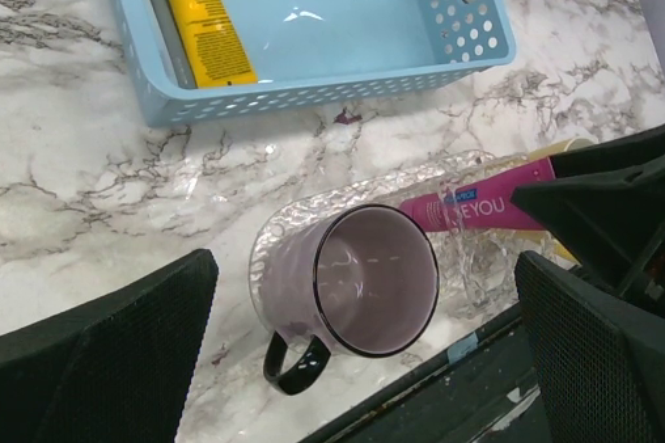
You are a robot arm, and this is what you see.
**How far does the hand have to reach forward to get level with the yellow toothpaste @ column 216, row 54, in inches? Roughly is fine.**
9 in

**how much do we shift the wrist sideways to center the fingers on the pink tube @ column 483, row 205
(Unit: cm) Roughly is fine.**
7 cm to the right

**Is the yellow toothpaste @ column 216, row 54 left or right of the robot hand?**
left

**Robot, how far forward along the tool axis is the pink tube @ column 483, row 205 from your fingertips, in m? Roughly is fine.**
0.14 m

